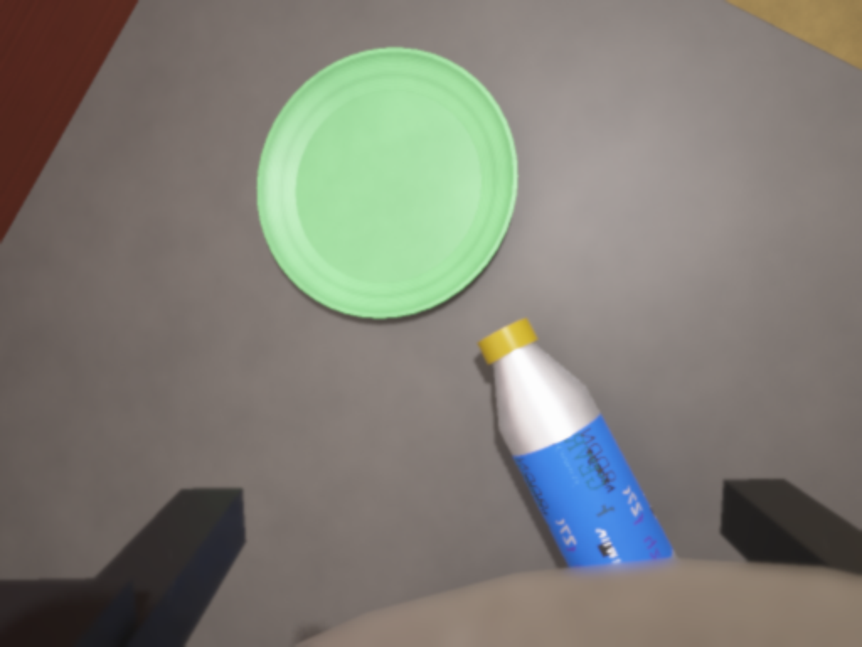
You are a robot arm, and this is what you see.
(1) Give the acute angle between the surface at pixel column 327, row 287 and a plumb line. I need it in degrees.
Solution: 65°
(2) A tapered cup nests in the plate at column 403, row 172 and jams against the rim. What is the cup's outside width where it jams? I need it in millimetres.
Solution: 155 millimetres
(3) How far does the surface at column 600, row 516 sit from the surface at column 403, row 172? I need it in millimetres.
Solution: 218 millimetres
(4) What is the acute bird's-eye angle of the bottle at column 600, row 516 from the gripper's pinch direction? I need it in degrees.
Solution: 64°
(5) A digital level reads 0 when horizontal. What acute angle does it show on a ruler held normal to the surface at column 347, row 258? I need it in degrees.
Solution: 90°
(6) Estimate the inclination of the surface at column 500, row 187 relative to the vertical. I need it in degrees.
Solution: 65°
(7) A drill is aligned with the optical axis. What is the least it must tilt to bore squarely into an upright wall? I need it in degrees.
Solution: 78°
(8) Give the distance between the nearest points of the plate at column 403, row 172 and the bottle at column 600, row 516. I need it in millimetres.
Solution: 32 millimetres
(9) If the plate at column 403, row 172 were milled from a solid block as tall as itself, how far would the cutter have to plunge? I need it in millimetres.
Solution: 9 millimetres
